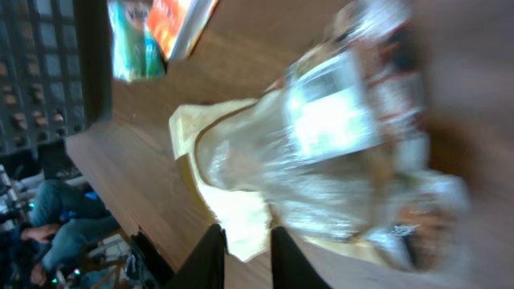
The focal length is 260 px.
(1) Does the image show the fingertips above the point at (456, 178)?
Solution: No.
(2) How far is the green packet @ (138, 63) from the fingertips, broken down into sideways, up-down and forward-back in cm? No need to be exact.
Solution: 12 cm left, 4 cm up, 20 cm forward.
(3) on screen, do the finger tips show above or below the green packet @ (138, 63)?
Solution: Below.
